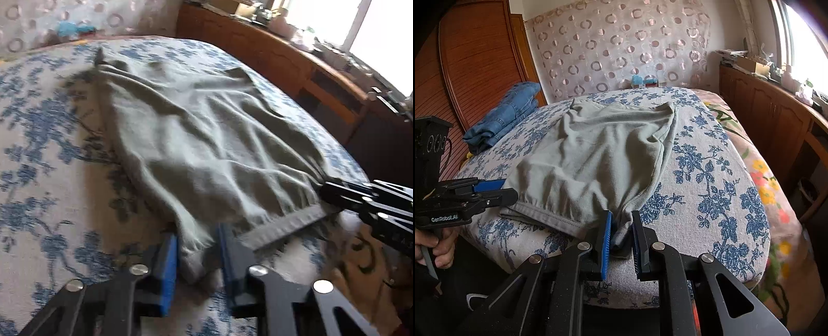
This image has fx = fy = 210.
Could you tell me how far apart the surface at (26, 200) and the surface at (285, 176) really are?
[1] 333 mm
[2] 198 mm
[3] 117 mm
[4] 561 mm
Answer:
2
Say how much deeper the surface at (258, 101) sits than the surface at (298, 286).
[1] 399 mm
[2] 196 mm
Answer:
2
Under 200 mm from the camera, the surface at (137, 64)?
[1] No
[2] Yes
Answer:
1
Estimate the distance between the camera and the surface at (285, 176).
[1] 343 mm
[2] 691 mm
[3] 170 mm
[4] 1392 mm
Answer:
3
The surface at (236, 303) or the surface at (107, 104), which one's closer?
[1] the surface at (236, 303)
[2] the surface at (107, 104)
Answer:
1
